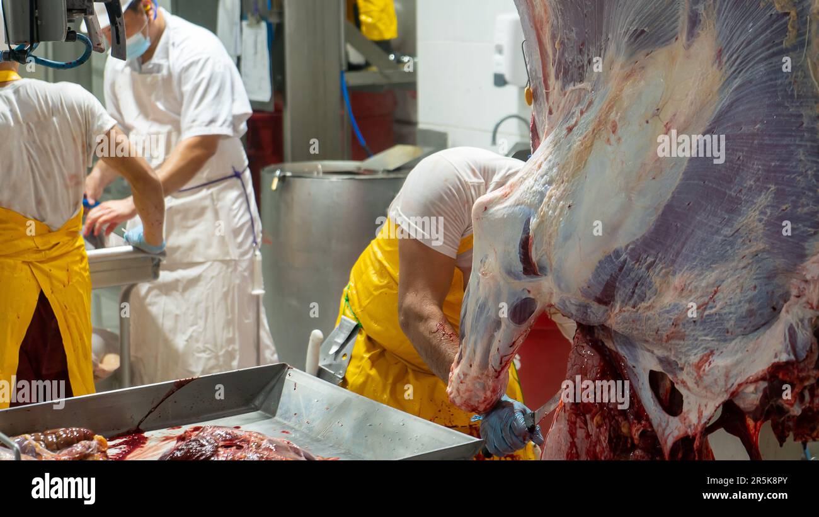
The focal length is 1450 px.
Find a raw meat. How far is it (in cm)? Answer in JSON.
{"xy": [234, 445], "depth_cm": 276.7}
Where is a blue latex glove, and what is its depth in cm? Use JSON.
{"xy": [508, 428], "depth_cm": 288.8}
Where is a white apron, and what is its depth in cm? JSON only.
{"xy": [197, 254], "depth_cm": 440.1}
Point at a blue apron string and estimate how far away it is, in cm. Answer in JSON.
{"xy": [243, 191], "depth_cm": 448.7}
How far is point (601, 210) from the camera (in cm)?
260.2
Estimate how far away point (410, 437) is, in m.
2.78
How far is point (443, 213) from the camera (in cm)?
311.8
